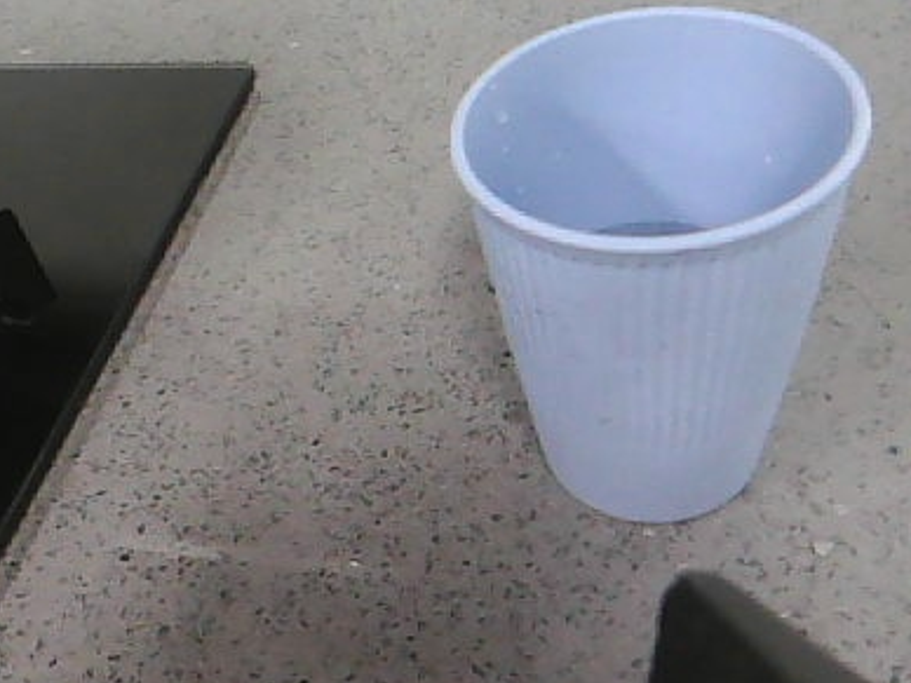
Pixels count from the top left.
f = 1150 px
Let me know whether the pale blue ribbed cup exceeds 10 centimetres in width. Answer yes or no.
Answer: No
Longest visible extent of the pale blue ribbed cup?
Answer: About 11.4 centimetres
